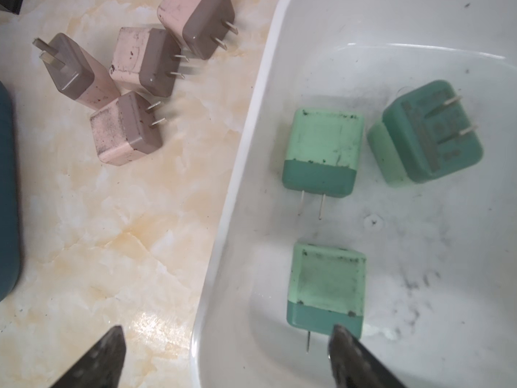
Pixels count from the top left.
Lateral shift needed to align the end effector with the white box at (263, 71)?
right 16 millimeters
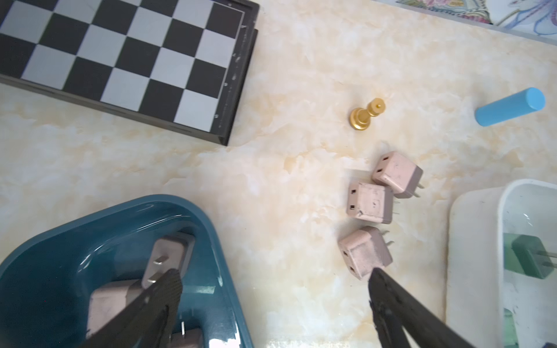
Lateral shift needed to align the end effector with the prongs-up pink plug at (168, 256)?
left 94 millimeters
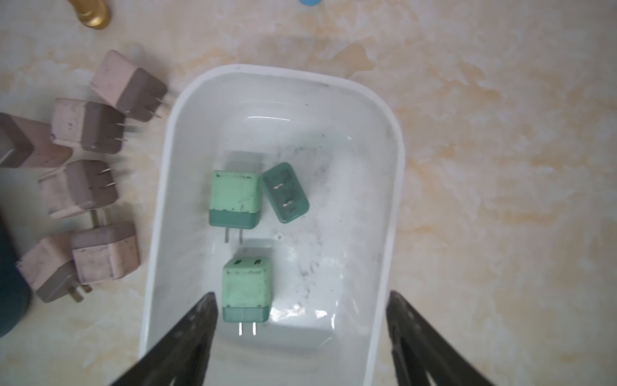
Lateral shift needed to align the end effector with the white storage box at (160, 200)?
left 102 millimeters
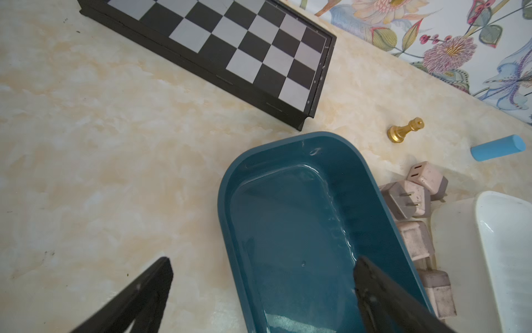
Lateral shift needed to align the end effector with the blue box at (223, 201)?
left 33 millimeters
